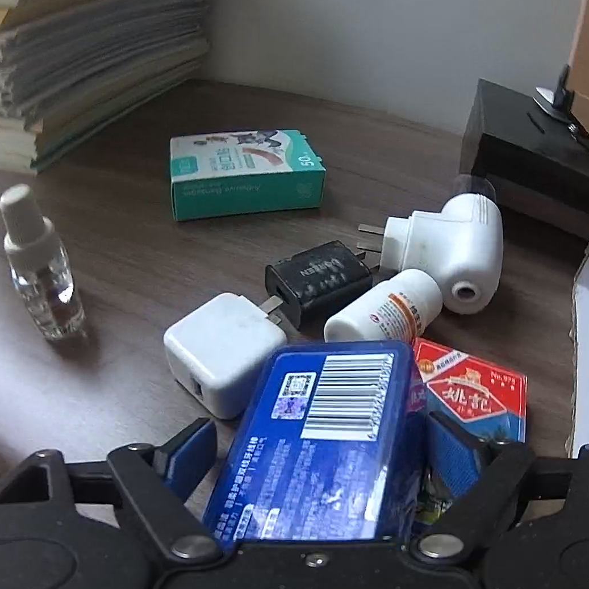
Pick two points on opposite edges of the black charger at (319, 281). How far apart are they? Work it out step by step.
True size ≈ 4.7 cm
Opposite edges: (281, 298), (363, 263)
Apparent size = √((363 - 281)² + (298 - 263)²) = 89 px
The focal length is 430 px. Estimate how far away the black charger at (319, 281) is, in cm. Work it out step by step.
Depth = focal length × true size / apparent size = 430 × 4.7 / 89 = 22.7 cm
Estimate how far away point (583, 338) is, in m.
0.23
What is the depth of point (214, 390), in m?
0.16
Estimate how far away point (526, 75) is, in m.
0.36
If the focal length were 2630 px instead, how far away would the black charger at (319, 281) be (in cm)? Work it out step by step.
Depth = focal length × true size / apparent size = 2630 × 4.7 / 89 = 138.9 cm
